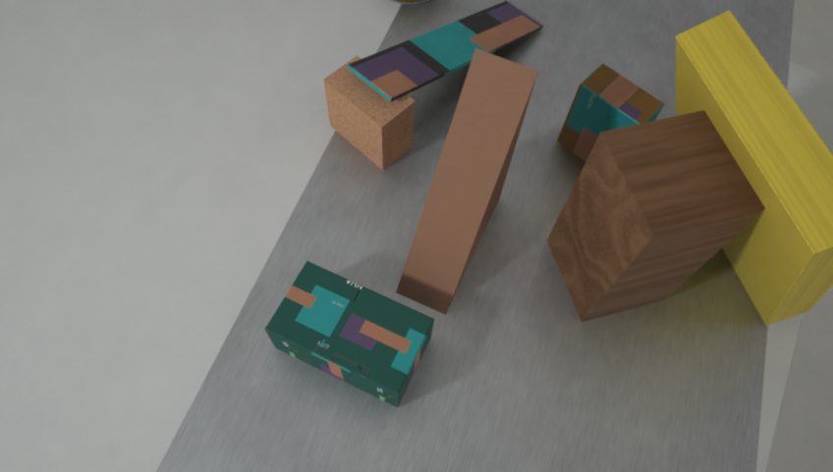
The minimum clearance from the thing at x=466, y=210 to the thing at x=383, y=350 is 0.8 inches.
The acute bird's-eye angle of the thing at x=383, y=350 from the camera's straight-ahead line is 69°.
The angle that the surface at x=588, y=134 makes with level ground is 90°.
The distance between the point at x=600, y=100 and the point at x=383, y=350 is 9.7 inches.
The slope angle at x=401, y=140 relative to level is 90°.
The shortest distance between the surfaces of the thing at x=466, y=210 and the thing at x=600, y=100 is 3.1 inches.
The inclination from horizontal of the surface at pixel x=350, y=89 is 0°.
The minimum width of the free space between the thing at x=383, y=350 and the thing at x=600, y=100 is 8.1 inches.
